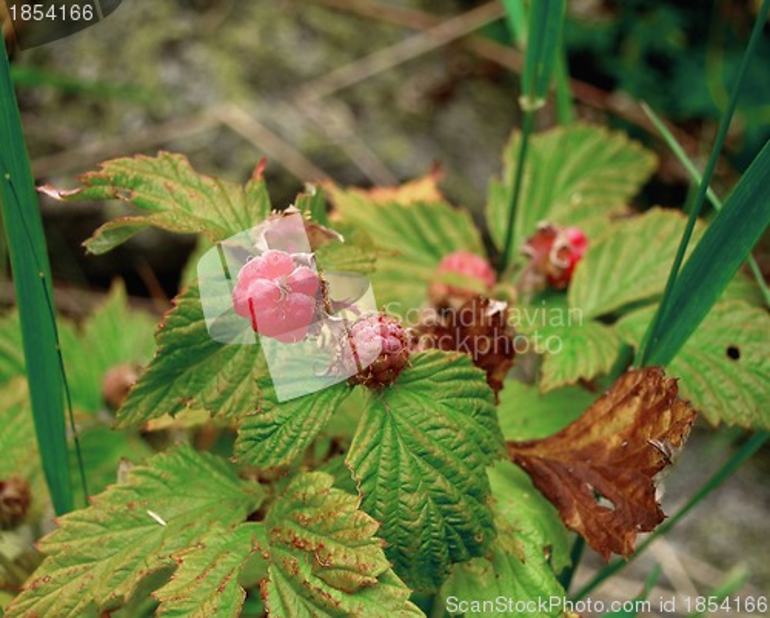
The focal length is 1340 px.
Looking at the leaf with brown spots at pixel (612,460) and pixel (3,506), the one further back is pixel (3,506).
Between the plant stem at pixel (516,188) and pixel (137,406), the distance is 11.6 cm.
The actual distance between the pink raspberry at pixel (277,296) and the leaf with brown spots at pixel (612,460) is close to 7.2 cm.
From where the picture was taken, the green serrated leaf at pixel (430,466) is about 22.2 cm away.
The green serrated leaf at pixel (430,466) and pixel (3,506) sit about 10.7 cm from each other.
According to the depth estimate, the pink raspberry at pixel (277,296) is 21.4 cm from the camera.
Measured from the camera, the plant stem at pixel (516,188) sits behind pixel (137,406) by 8.0 cm.
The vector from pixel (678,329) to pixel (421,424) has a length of 5.5 cm.
